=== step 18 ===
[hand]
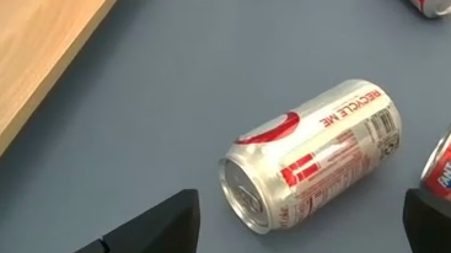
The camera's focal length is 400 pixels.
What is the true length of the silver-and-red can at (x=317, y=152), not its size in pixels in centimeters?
about 12.7cm
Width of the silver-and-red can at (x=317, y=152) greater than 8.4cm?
no
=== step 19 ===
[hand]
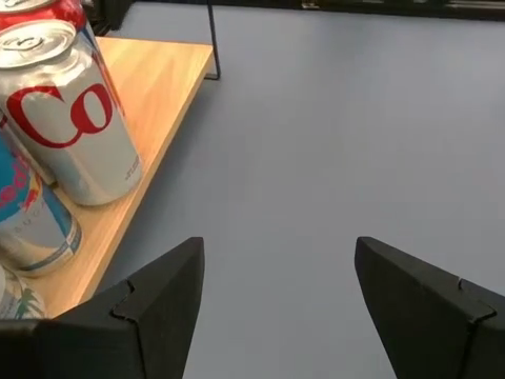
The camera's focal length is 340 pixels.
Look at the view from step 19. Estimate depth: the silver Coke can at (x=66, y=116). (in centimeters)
about 20.2cm
